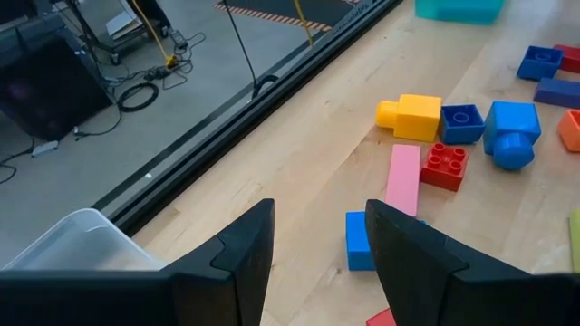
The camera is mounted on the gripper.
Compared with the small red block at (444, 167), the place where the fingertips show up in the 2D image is lower.
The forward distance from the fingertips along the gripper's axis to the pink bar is 11.4 cm.
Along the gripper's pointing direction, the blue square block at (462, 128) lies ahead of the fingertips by 16.0 cm.
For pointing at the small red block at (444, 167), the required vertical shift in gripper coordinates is down.
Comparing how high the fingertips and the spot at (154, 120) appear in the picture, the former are lower.
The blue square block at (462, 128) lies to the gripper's right.
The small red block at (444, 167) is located 17.8 cm from the end effector's fingertips.
